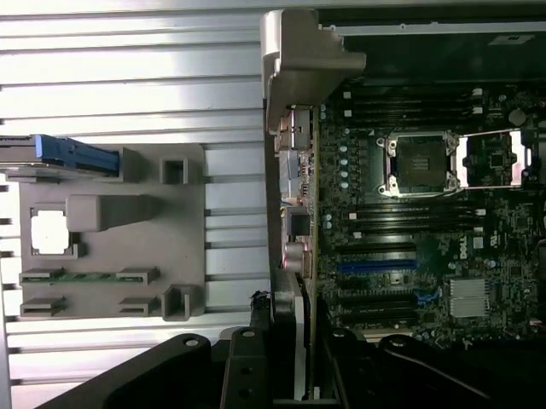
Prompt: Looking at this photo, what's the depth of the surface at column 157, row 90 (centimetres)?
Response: Approx. 39.8 centimetres

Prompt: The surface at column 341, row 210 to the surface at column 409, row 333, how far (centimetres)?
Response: Approx. 16.3 centimetres

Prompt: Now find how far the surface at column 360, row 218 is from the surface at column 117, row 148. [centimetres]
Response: Approx. 27.9 centimetres

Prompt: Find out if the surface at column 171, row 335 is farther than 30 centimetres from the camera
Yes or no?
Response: Yes

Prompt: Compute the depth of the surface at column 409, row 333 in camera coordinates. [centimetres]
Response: Approx. 38.6 centimetres

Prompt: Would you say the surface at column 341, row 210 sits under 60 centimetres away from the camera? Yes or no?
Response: Yes

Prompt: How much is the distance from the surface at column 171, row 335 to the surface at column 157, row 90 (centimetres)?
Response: Approx. 29.7 centimetres

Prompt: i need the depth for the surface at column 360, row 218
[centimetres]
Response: Approx. 38.6 centimetres

